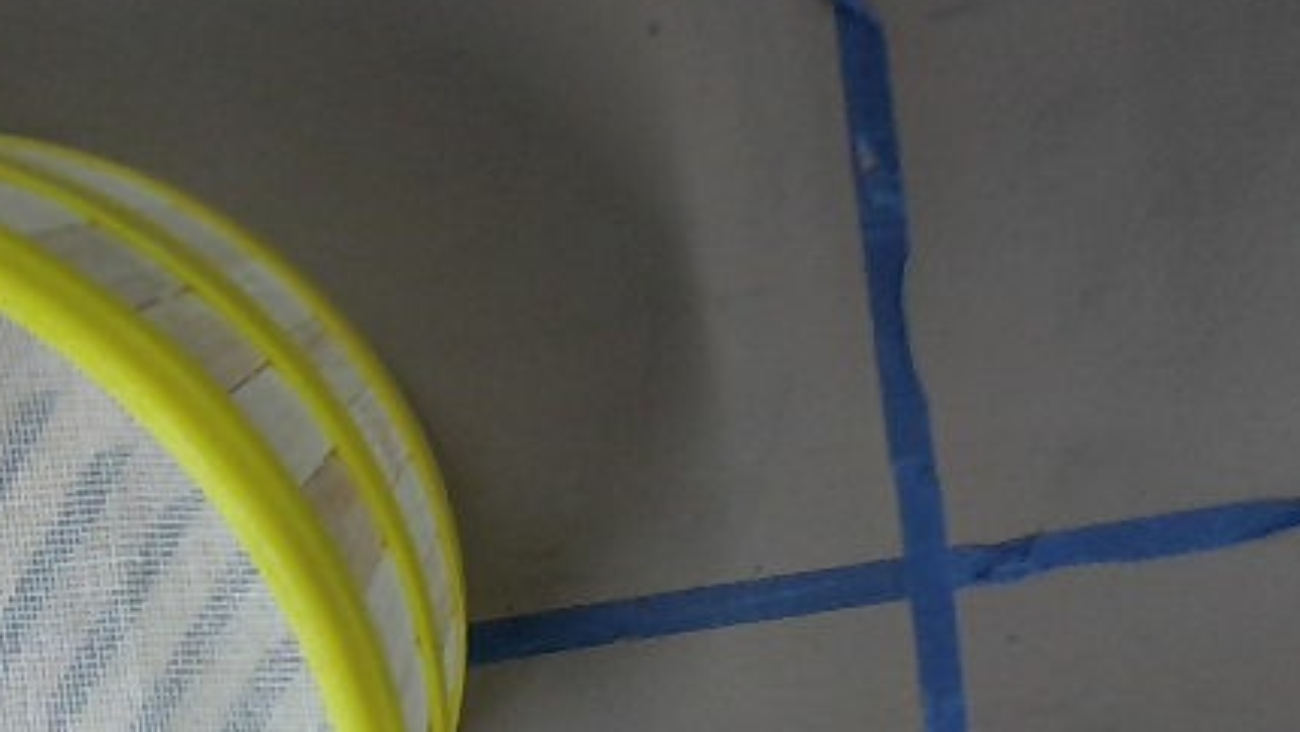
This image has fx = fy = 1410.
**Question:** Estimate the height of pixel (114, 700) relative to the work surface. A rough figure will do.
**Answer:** 3 inches

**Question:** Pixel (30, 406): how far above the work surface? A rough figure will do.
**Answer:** 4 inches

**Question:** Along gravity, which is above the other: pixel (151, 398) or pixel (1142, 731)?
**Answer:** pixel (151, 398)

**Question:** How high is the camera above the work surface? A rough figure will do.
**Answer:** 12 inches

